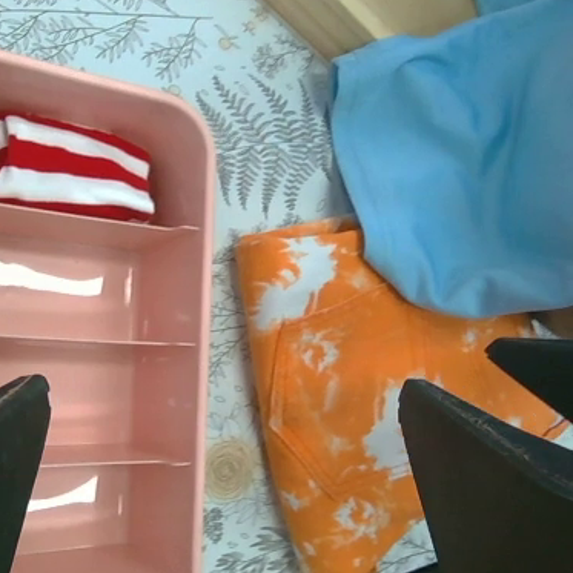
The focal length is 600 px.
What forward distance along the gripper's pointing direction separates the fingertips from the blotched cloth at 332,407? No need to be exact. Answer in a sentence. The axial distance from the jaws to the blotched cloth at 332,407 is 14 centimeters.
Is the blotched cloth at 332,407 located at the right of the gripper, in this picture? Yes
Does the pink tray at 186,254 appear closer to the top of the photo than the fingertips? Yes.
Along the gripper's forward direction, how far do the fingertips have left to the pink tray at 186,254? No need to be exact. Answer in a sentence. In the gripper's forward direction, the gap from the tips to the pink tray at 186,254 measures 15 centimeters.
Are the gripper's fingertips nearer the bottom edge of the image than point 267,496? No.
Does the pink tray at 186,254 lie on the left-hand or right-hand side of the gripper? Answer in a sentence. For alignment with the pink tray at 186,254, the direction of travel is left.
